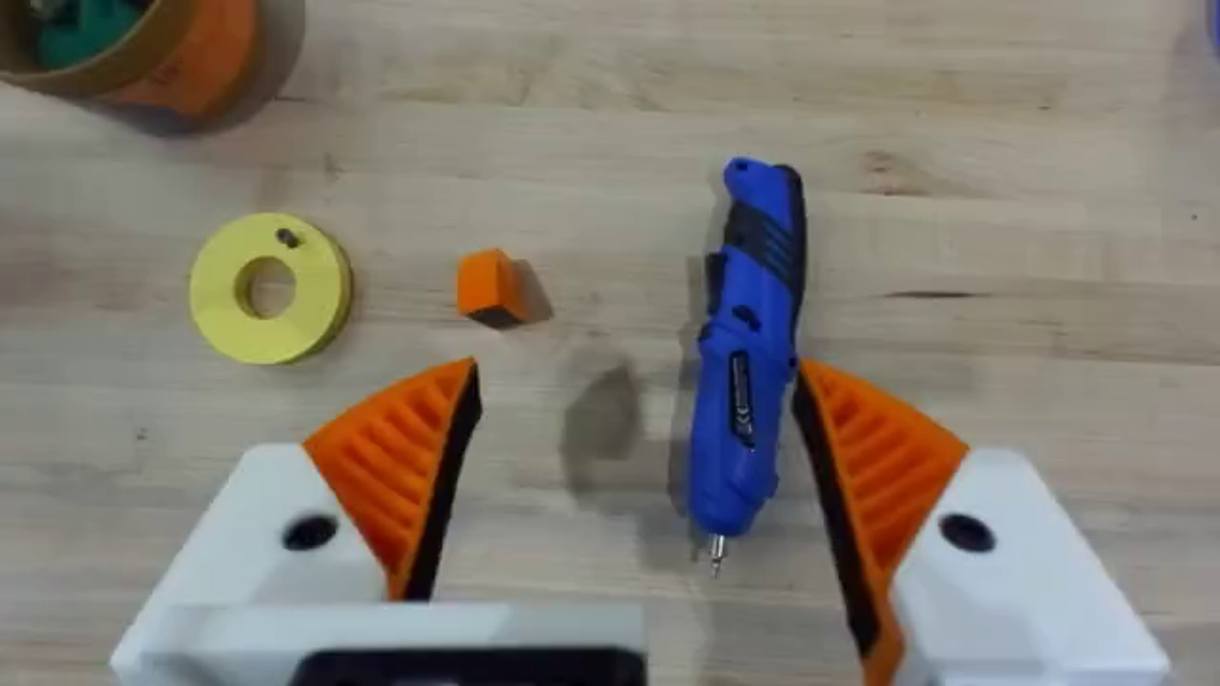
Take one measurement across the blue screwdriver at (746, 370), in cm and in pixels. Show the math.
Actual size ≈ 20.4 cm
Endpoints: (733, 536), (764, 165)
Size in the image = √((764 − 733)² + (536 − 165)²) = 372 px
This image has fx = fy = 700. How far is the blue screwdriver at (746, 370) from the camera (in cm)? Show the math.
Depth = focal length × actual size ÷ size in the image = 700 × 20.4 ÷ 372 = 38.4 cm
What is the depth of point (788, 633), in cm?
40.6
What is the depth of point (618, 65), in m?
0.434
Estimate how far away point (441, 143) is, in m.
0.432
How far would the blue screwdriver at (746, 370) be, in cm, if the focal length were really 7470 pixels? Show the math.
Depth = focal length × actual size ÷ size in the image = 7470 × 20.4 ÷ 372 = 409.6 cm
